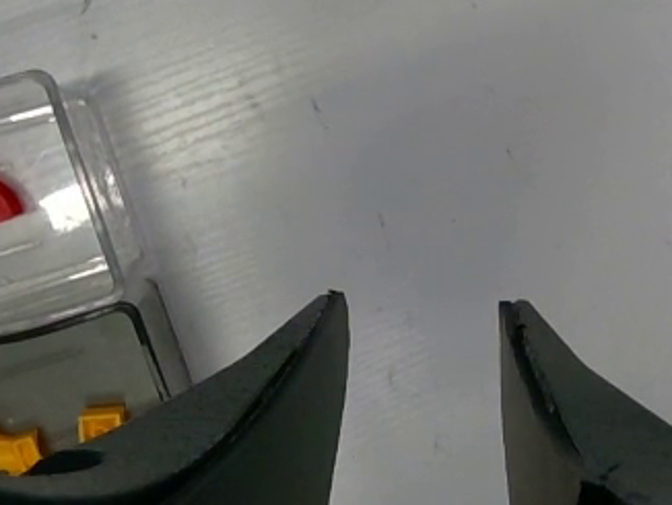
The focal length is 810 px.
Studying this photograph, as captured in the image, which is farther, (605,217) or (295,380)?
(605,217)

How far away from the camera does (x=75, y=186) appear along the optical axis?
342 mm

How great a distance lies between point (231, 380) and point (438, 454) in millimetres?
282

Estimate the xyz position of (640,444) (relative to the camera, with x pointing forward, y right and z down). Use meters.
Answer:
(0.080, 0.031, 0.020)

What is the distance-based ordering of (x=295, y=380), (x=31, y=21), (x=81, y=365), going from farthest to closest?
(x=81, y=365)
(x=31, y=21)
(x=295, y=380)

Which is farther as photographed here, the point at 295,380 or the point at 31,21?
the point at 31,21

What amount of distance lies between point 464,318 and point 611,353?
7.4 centimetres

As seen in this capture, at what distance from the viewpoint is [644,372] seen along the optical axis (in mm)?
371

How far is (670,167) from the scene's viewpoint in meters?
0.356

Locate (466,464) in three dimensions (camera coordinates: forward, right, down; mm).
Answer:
(373, 61, 98)

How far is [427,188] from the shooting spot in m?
0.351

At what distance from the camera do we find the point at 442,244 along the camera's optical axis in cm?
35.5

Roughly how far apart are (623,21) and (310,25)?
0.456 feet

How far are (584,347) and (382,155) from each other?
0.130 metres

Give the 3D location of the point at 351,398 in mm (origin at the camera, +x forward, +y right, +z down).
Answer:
(365, 8, 65)

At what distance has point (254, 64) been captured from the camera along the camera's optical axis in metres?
0.339

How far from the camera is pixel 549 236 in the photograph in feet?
1.173

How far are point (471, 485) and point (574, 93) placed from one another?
0.186 metres

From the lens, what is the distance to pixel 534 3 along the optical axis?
340 mm

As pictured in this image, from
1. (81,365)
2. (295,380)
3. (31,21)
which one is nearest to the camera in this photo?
(295,380)

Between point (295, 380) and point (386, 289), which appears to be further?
point (386, 289)

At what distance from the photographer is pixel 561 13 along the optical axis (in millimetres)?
341

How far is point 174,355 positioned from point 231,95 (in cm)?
11.1
